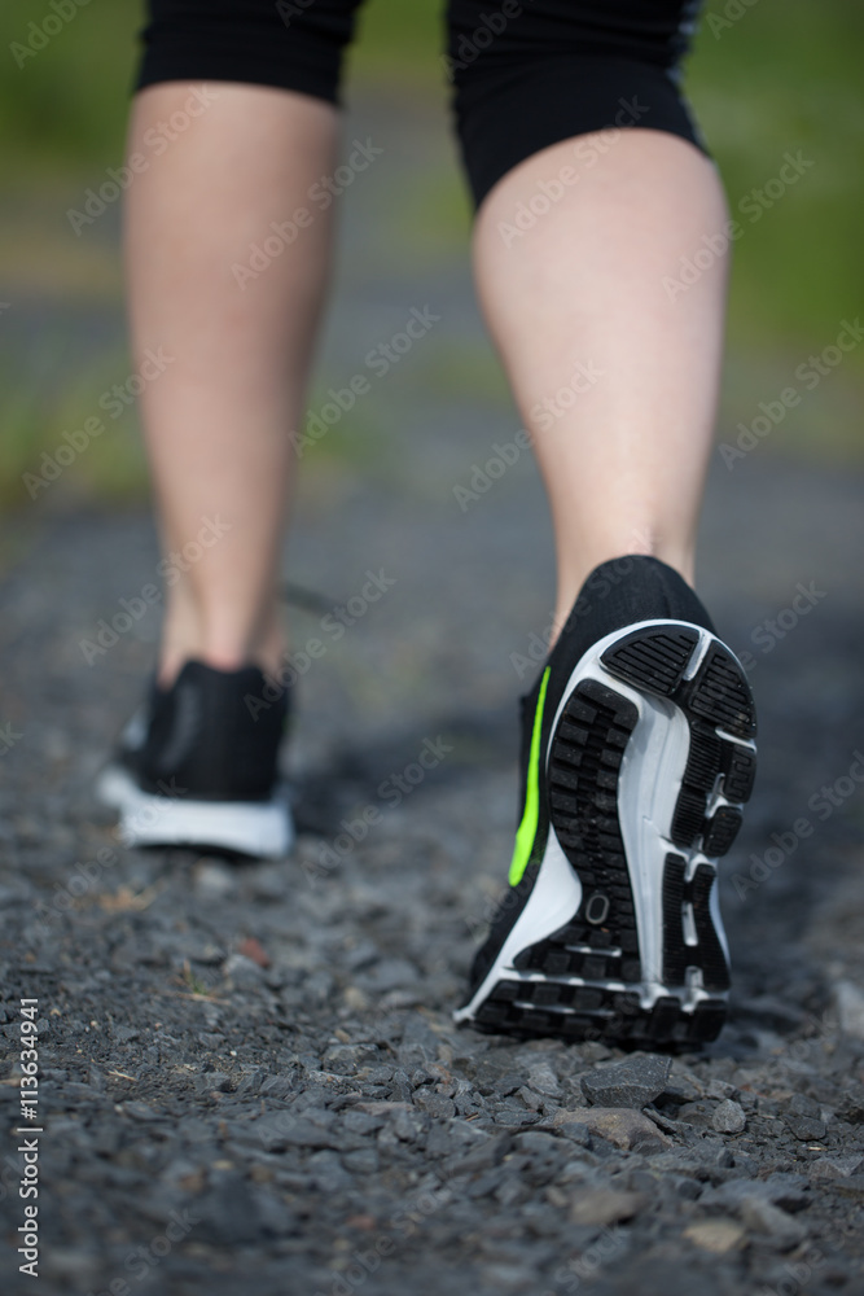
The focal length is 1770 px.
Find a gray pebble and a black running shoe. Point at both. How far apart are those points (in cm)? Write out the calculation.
Gray pebble: at (628, 1082), depth ~ 69.9 cm
Black running shoe: at (622, 824), depth ~ 69.9 cm
Gap across the image ~ 10.2 cm
Depth gap = 69.9 - 69.9 = 0.0 cm
Straight-line distance = sqrt(gap across the image**2 + depth gap**2) = sqrt(10.2**2 + 0.0**2) = 10.2 cm
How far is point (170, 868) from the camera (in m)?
0.918
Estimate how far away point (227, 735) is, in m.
0.908
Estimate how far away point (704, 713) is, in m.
0.688
